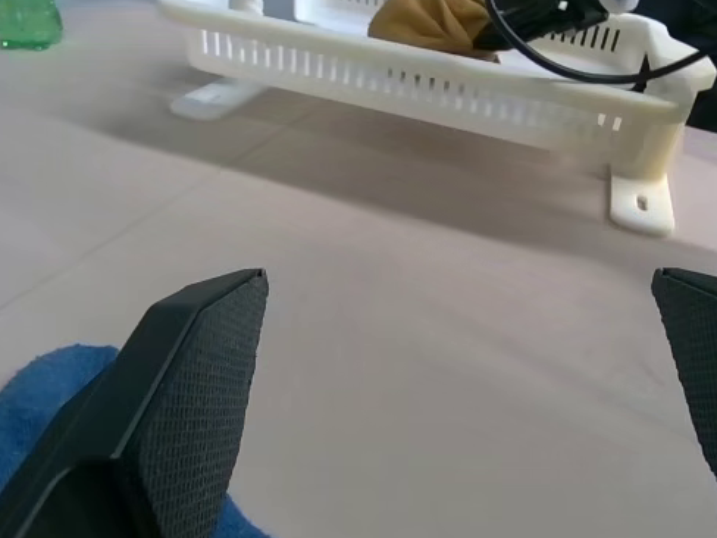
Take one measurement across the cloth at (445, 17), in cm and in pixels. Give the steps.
Physical span ≈ 8.3 cm
Edges: (383, 6), (485, 25)
Apparent span = √((485 − 383)² + (25 − 6)²) = 104 px
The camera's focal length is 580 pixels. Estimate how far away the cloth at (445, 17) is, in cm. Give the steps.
Depth = focal length × physical span / apparent span = 580 × 8.3 / 104 = 46.3 cm
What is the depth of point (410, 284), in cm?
32.0
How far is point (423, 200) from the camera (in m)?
0.404
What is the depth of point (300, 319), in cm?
28.6
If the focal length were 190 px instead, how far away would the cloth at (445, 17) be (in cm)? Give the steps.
Depth = focal length × physical span / apparent span = 190 × 8.3 / 104 = 15.2 cm
